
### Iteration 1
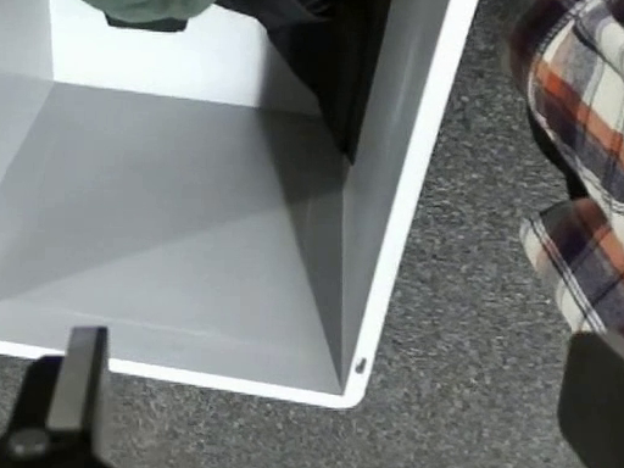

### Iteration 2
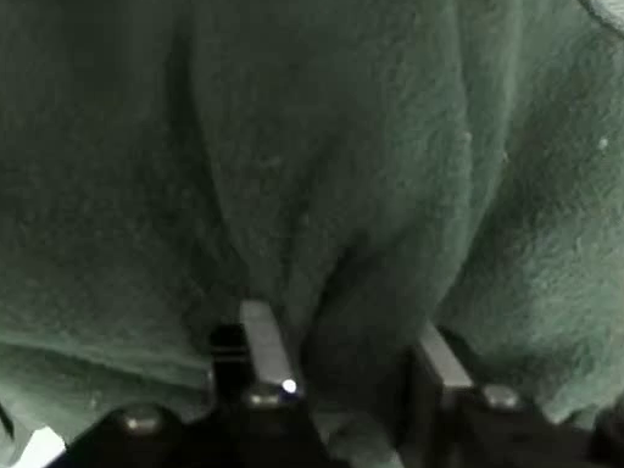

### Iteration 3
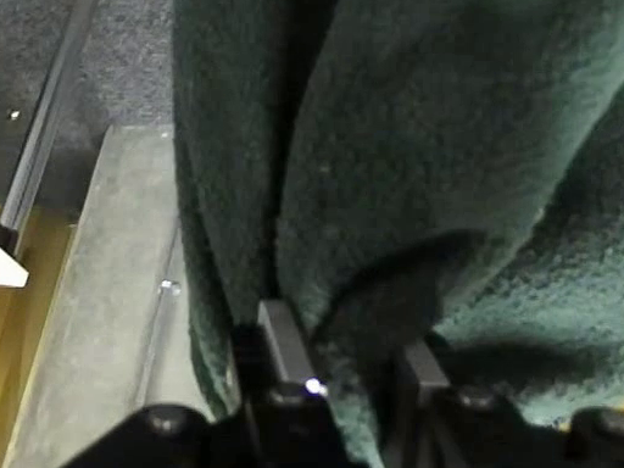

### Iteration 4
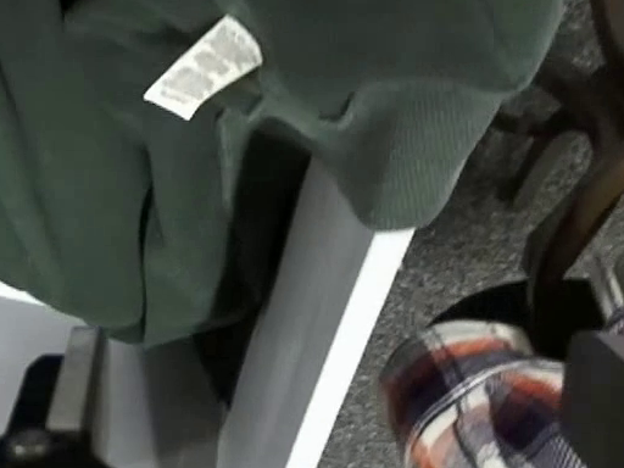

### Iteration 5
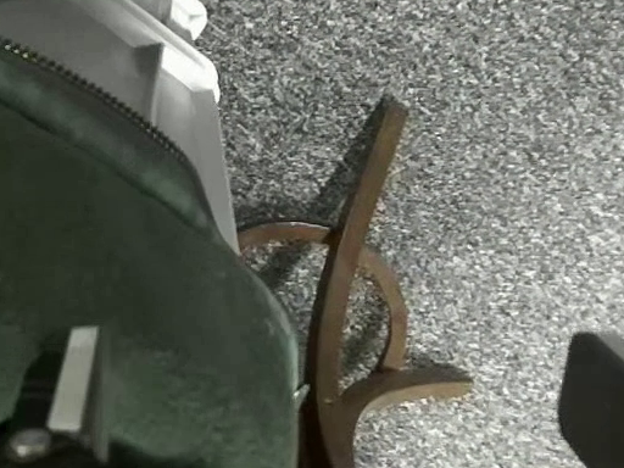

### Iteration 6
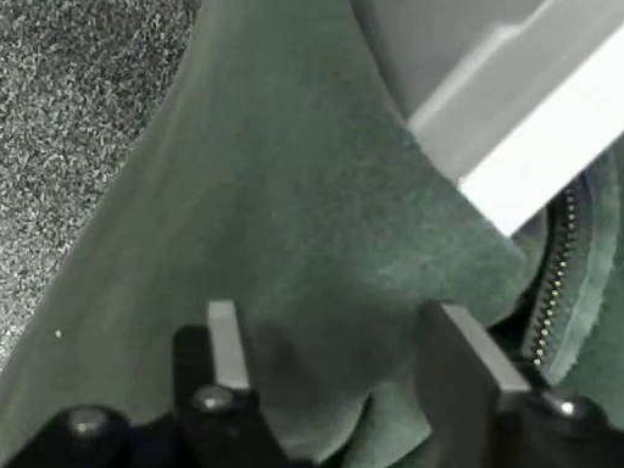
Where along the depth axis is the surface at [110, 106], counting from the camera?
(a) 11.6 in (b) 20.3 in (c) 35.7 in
(c) 35.7 in
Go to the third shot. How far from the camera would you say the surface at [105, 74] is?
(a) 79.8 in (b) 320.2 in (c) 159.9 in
(a) 79.8 in
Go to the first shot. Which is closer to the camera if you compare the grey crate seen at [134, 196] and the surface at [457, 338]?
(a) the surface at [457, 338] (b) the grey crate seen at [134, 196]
(b) the grey crate seen at [134, 196]
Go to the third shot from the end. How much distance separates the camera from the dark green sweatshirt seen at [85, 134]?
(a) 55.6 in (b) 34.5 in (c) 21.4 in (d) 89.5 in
(c) 21.4 in
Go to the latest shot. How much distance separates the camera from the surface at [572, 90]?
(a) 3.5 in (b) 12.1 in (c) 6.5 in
(c) 6.5 in
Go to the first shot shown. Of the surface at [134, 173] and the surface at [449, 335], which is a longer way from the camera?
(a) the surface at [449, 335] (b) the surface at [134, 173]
(a) the surface at [449, 335]
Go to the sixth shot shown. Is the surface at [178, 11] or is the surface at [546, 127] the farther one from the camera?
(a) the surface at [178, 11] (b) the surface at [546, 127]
(a) the surface at [178, 11]
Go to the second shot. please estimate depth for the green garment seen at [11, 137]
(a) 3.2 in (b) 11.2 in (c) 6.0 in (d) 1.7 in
(c) 6.0 in
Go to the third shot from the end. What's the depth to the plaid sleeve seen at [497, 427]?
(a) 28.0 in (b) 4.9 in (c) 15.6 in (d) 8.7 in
(c) 15.6 in
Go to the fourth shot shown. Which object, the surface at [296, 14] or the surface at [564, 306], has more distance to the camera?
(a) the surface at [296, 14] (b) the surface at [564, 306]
(b) the surface at [564, 306]
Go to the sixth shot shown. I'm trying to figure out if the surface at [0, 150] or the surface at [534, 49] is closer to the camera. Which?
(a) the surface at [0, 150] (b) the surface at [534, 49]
(b) the surface at [534, 49]
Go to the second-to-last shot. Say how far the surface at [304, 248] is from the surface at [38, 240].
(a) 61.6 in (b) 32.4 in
(b) 32.4 in
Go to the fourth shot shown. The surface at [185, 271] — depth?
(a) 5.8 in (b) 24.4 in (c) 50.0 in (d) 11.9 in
(b) 24.4 in
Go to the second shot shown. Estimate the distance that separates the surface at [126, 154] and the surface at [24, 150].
0.8 in
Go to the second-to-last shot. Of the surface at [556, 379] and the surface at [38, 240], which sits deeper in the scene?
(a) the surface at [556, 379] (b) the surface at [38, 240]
(a) the surface at [556, 379]
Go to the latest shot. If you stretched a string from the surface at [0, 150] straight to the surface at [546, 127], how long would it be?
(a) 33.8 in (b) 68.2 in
(a) 33.8 in
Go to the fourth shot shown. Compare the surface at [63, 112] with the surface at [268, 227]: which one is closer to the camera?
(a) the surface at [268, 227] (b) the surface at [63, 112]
(b) the surface at [63, 112]
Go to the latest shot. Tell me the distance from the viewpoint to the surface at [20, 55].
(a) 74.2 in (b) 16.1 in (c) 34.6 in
(c) 34.6 in
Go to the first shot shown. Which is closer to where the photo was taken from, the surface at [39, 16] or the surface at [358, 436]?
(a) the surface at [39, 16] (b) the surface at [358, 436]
(a) the surface at [39, 16]
